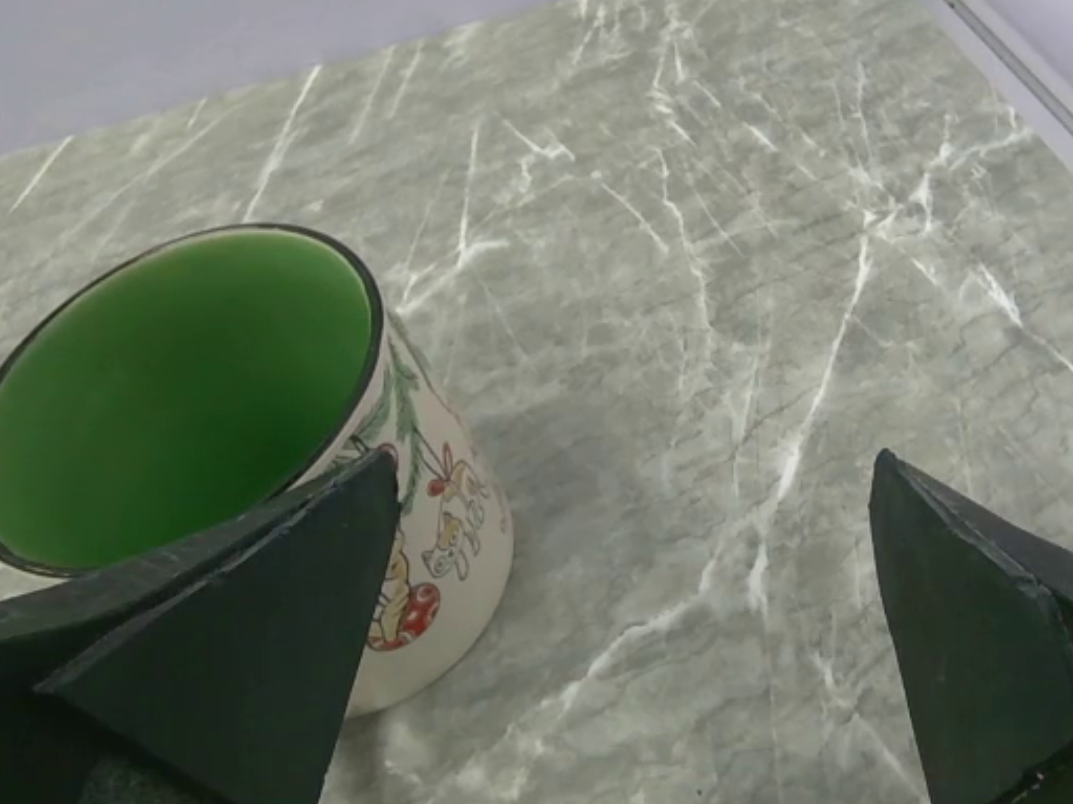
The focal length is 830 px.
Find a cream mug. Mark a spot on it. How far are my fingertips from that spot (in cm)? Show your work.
Where the fingertips would meet: at (628, 477), depth ≈ 14.9 cm
Cream mug: at (233, 363), depth ≈ 23.6 cm
Forward = object depth - fingertip depth = 23.6 - 14.9 = 8.7 cm
Right of the fingertips ≈ -11.7 cm
Down from the fingertips ≈ -2.2 cm
Distance = √(forward² + right² + down²) = √(8.7² + (-11.7)² + (-2.2)²) = 14.7 cm
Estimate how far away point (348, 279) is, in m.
0.207
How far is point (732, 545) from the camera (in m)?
0.263
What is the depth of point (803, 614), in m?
0.247
